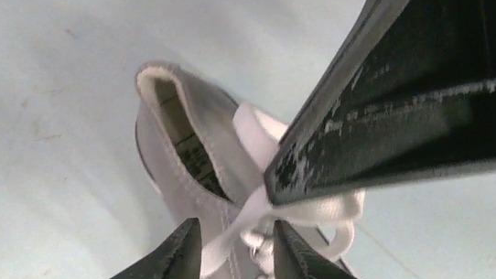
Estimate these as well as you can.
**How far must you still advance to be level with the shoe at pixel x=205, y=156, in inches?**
2.0 in

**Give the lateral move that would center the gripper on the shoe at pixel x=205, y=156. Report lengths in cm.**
left 1.4 cm

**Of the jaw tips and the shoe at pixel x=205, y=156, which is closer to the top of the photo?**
the shoe at pixel x=205, y=156

